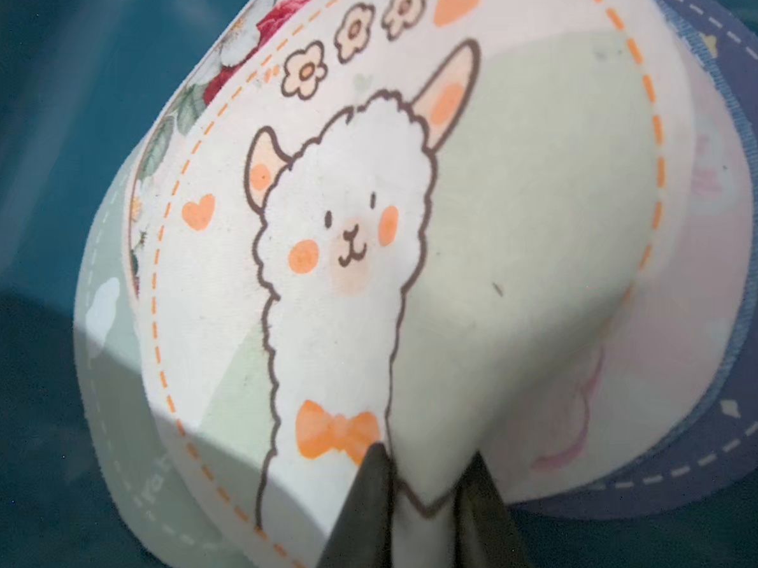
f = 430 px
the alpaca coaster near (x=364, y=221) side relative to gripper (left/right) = left
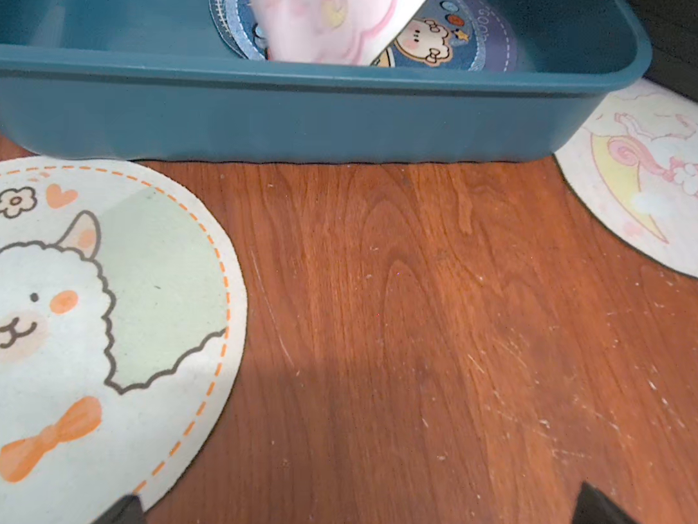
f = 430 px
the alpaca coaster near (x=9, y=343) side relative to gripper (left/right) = left
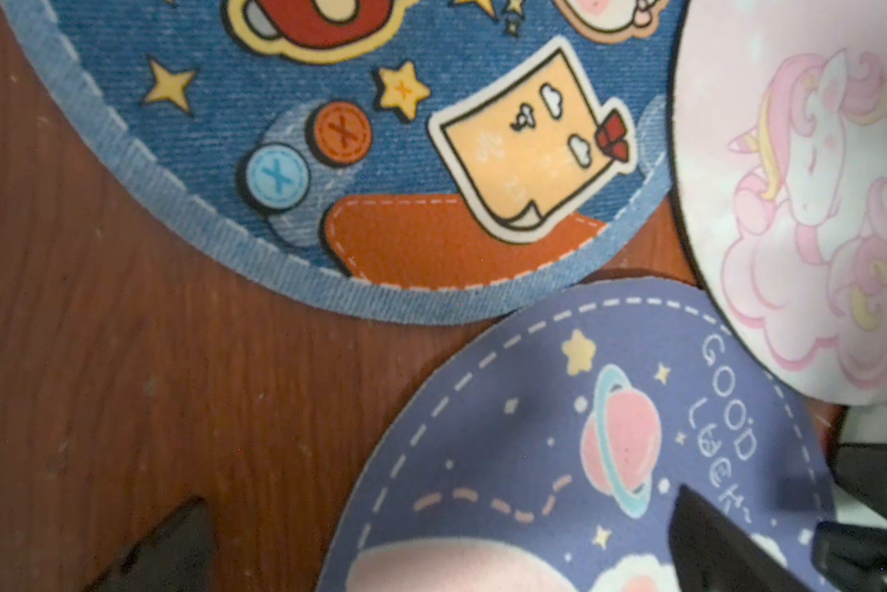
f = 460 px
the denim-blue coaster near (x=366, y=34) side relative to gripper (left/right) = left
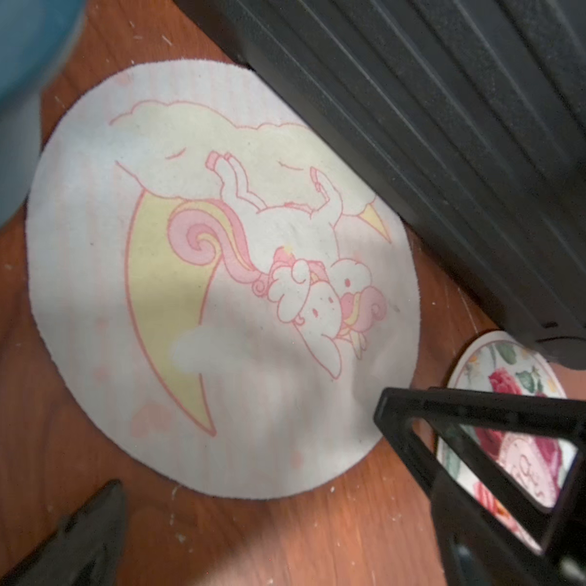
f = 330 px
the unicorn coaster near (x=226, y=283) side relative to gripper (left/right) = left
